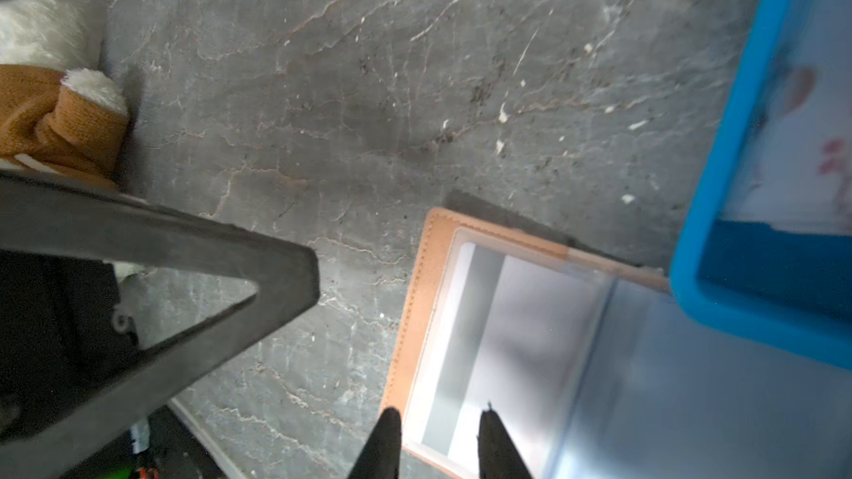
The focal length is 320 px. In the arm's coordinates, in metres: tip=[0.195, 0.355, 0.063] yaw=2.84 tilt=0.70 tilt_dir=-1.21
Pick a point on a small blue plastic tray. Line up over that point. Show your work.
Small blue plastic tray: pixel (822, 297)
Going straight down, the gripper lands at: (496, 375)
Error right in the picture: about 0.101 m
Error up in the picture: about 0.036 m
Picture right, in the arm's axes = (cos(yaw), sin(yaw)) = (cos(2.84), sin(2.84)) = (-0.955, 0.297)
Picture up, in the arm's axes = (-sin(yaw), cos(yaw)) = (-0.297, -0.955)
Move = error right * picture right + error up * picture up = 0.101 * (-0.955, 0.297) + 0.036 * (-0.297, -0.955) = (-0.107, -0.004) m
Target = tip + move = (0.195, 0.355) + (-0.107, -0.004) = (0.088, 0.351) m
Distance to move = sqrt((-0.107)^2 + (-0.004)^2) = 0.107 m
Lined up before the move (within 0.02 m)? 0.107 >= 0.02, so no
